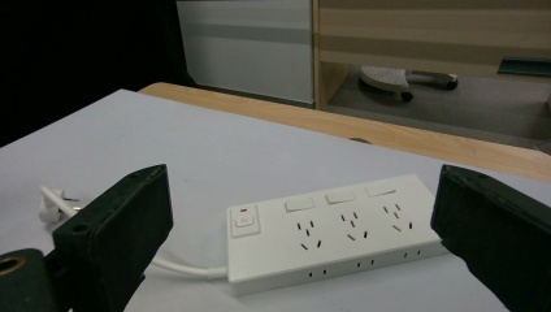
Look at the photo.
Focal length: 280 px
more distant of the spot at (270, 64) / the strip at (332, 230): The spot at (270, 64).
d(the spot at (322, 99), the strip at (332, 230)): 151.4 centimeters.
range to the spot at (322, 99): 170.4 centimeters.
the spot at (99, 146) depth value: 47.1 centimeters.
